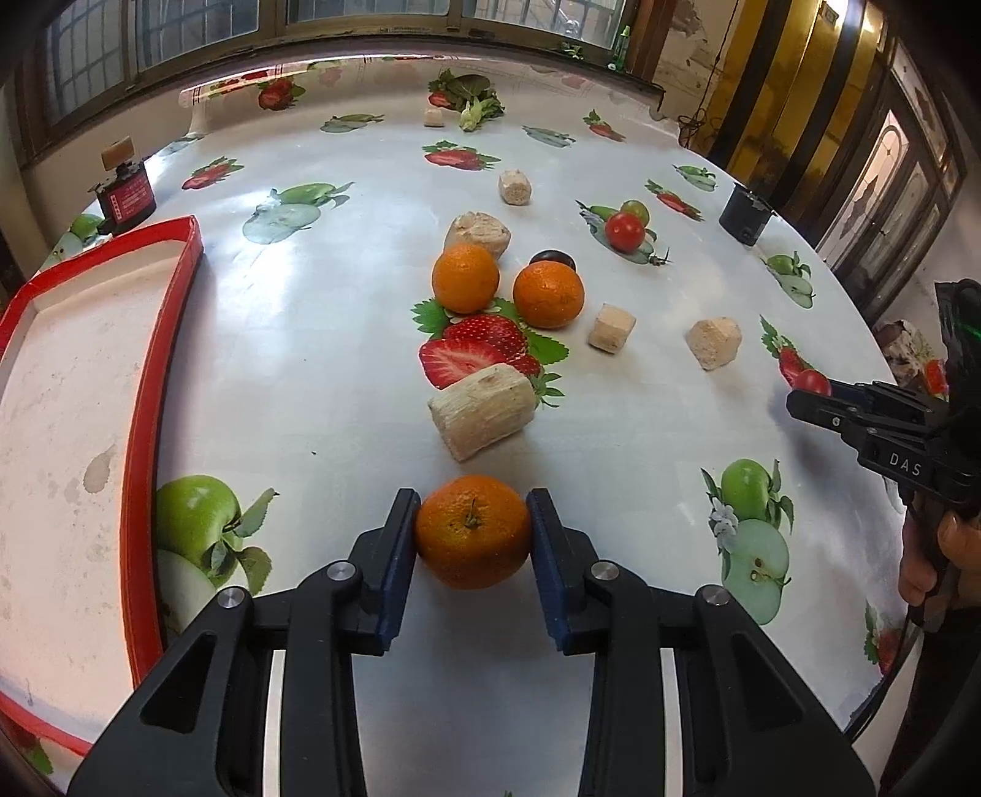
Q1. If the camera focused exactly on the tomato at pixel <625, 230>, would the orange at pixel <475, 524> be blurred because it lies in front of the focus or behind the focus?
A1. in front of the focus

Q2. If this photo were converted to a disparity image with closer points shown lighter, which would be darker, the tomato at pixel <625, 230> or the orange at pixel <475, 524>?
A2. the tomato

Q3. Switching this landscape shot to portrait by rotating it 90 degrees to the left, is the tomato at pixel <625, 230> above or below the orange at pixel <475, 524>?
A3. above

Q4. If the orange at pixel <475, 524> drifted to the right in the image, would it gain clearance from the tomato at pixel <625, 230>?
A4. no

